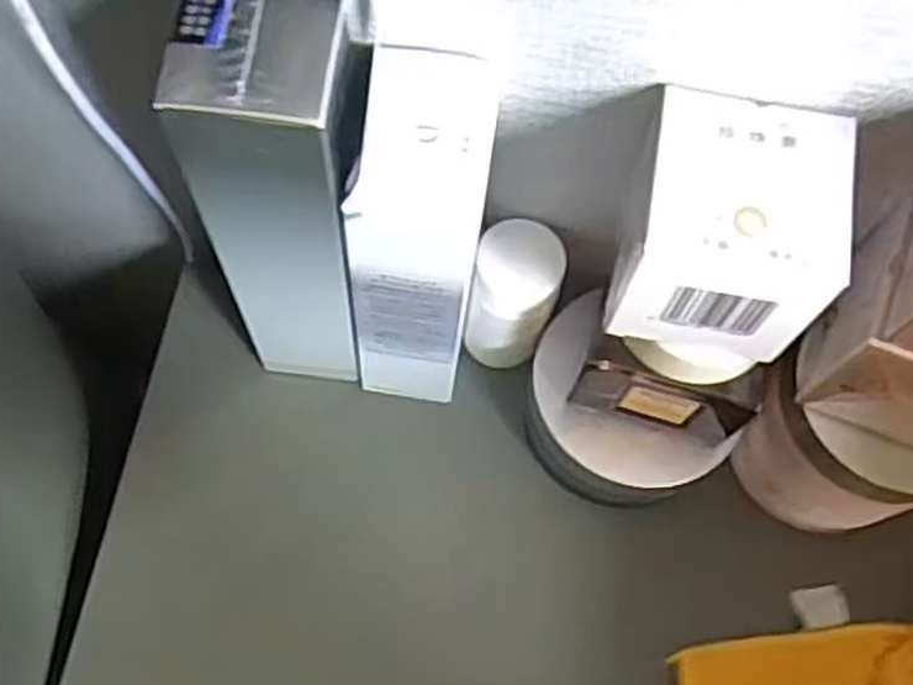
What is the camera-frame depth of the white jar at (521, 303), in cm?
40.4
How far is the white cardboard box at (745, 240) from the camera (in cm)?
29.9
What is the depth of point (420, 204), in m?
0.328
